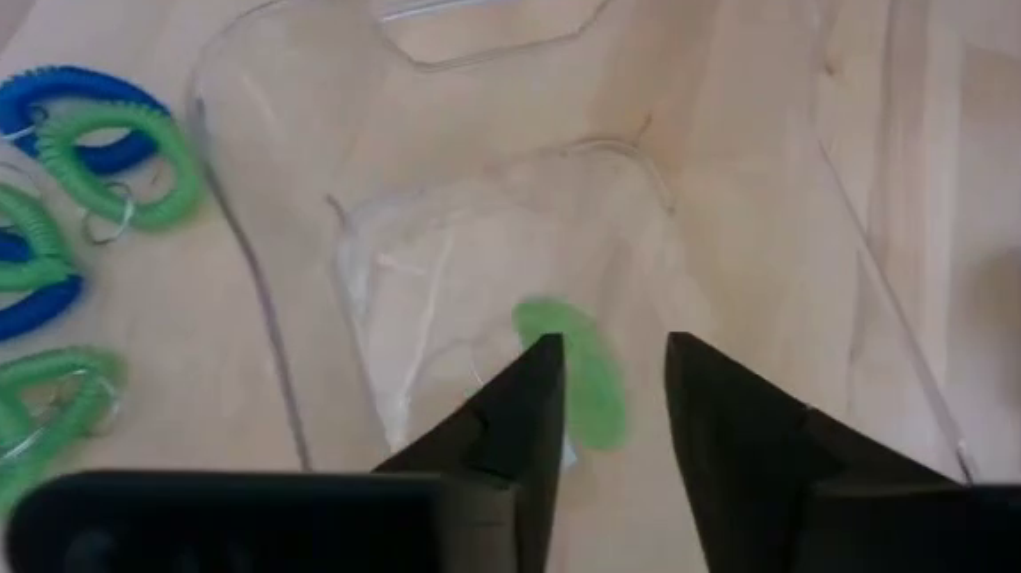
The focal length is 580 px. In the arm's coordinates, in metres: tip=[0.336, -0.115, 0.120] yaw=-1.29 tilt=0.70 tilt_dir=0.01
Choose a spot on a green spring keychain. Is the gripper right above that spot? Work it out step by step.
Green spring keychain: at (29, 440)
Spot straight below the gripper: (501, 406)
Gap right in the image ≈ -0.158 m
Gap up in the image ≈ -0.015 m
Image right, in the arm's axes = (cos(yaw), sin(yaw)) = (cos(-1.29), sin(-1.29)) = (0.277, -0.961)
Image up, in the arm's axes = (-sin(yaw), cos(yaw)) = (0.961, 0.277)
Move = gap right · image right + gap up · image up = -0.158 · (0.277, -0.961) + (-0.015) · (0.961, 0.277) = (-0.058, 0.148) m
Target = tip + move = (0.336, -0.115) + (-0.058, 0.148) = (0.278, 0.033) m
Distance to move = √((-0.058)² + 0.148²) = 0.159 m
Lined up (within 0.02 m)? 0.159 ≥ 0.02, so no
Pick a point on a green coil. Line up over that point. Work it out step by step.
Green coil: at (91, 117)
Spot straight below the gripper: (501, 406)
Gap right in the image ≈ -0.157 m
Gap up in the image ≈ 0.098 m
Image right, in the arm's axes = (cos(yaw), sin(yaw)) = (cos(-1.29), sin(-1.29)) = (0.277, -0.961)
Image up, in the arm's axes = (-sin(yaw), cos(yaw)) = (0.961, 0.277)
Move = gap right · image right + gap up · image up = -0.157 · (0.277, -0.961) + 0.098 · (0.961, 0.277) = (0.051, 0.178) m
Target = tip + move = (0.336, -0.115) + (0.051, 0.178) = (0.387, 0.063) m
Distance to move = √(0.051² + 0.178²) = 0.185 m
Lined up to begin with (within 0.02 m)? 0.185 ≥ 0.02, so no
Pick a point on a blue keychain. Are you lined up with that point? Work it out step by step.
Blue keychain: at (64, 82)
Spot straight below the gripper: (501, 406)
Gap right in the image ≈ -0.176 m
Gap up in the image ≈ 0.118 m
Image right, in the arm's axes = (cos(yaw), sin(yaw)) = (cos(-1.29), sin(-1.29)) = (0.277, -0.961)
Image up, in the arm's axes = (-sin(yaw), cos(yaw)) = (0.961, 0.277)
Move = gap right · image right + gap up · image up = -0.176 · (0.277, -0.961) + 0.118 · (0.961, 0.277) = (0.065, 0.202) m
Target = tip + move = (0.336, -0.115) + (0.065, 0.202) = (0.401, 0.087) m
Distance to move = √(0.065² + 0.202²) = 0.212 m
Lined up (within 0.02 m)? 0.212 ≥ 0.02, so no
